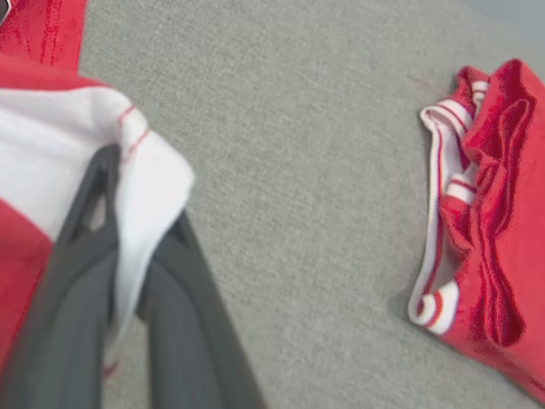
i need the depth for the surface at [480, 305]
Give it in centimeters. 27.3 cm
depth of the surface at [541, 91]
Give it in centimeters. 33.4 cm
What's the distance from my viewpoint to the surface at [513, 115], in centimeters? 32.7 cm
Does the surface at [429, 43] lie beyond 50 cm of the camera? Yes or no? no
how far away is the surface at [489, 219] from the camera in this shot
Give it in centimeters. 30.0 cm
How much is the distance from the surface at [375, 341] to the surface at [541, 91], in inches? 6.8 in
